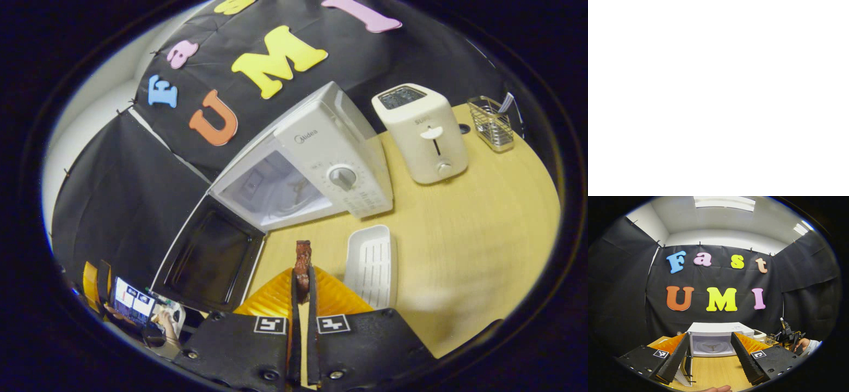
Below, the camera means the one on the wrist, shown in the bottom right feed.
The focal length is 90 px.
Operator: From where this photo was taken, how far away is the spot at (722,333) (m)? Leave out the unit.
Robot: 0.43
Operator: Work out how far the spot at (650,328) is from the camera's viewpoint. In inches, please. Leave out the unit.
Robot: 26
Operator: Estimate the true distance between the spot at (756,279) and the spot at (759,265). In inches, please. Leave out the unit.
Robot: 11
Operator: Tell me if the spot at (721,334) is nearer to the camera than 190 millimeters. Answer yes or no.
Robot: no
